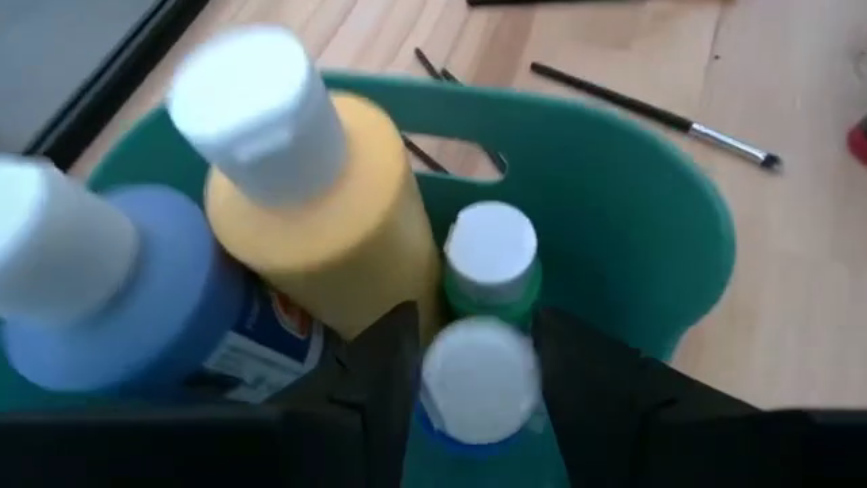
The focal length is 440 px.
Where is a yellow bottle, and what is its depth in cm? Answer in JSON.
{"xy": [317, 216], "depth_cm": 9.3}
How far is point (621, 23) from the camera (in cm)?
29.4
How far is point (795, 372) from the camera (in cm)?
19.3
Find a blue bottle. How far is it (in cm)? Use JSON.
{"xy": [142, 319], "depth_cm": 8.9}
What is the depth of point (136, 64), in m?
0.333
